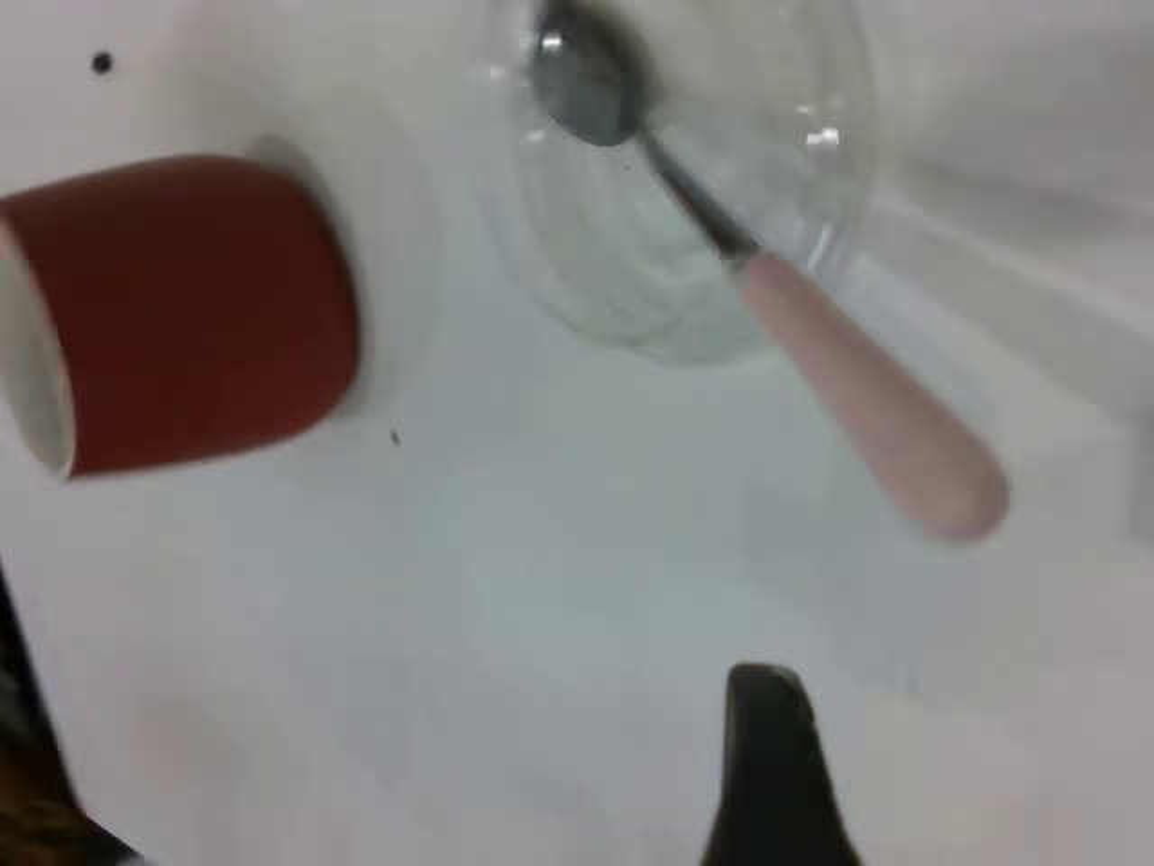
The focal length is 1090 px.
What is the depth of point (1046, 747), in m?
0.20
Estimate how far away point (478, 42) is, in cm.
25.3
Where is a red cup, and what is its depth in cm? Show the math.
Position in the image: (172, 307)
Opposite edges: (151, 162), (197, 460)
Apparent span = √((197 - 151)² + (460 - 162)²) = 302 px
Physical span ≈ 8.6 cm
Depth = focal length · physical span / apparent span = 1090 · 8.6 / 302 = 31.0 cm
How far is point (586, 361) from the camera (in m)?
0.26
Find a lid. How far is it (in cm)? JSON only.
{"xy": [700, 166], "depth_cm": 21.5}
